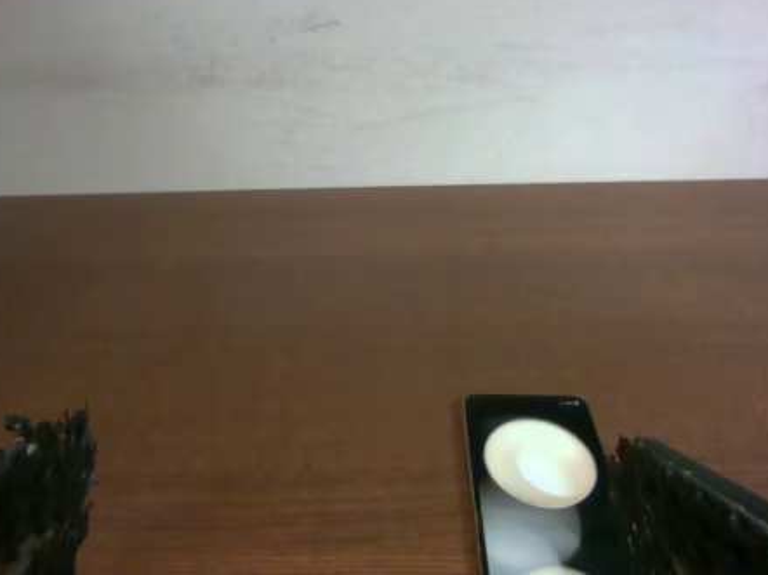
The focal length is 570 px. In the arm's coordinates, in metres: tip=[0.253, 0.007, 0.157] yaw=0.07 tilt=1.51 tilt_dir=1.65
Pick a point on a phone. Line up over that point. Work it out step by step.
Phone: pixel (546, 516)
Where the gripper would land: below the image
Offset right in the image ≈ 0.081 m
Offset up in the image ≈ 0.109 m
Image right, in the arm's axes = (cos(yaw), sin(yaw)) = (cos(0.07), sin(0.07)) = (0.998, 0.070)
Image up, in the arm's axes = (-sin(yaw), cos(yaw)) = (-0.070, 0.998)
Move = offset right × image right + offset up × image up = 0.081 × (0.998, 0.070) + 0.109 × (-0.070, 0.998) = (0.073, 0.114) m
Goal = tip + move = (0.253, 0.007) + (0.073, 0.114) = (0.326, 0.121) m
Length of the move = √(0.073² + 0.114²) = 0.135 m
Lined up before moving (within 0.02 m)? 0.135 ≥ 0.02, so no
